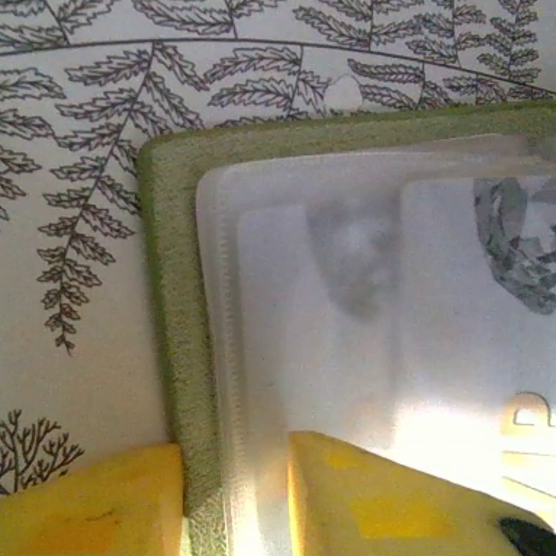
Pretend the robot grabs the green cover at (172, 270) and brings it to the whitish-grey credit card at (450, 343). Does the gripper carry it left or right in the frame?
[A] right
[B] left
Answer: A
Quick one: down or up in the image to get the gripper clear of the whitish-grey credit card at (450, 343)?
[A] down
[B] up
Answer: A
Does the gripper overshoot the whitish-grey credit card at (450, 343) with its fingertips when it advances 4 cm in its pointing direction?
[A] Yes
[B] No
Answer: A
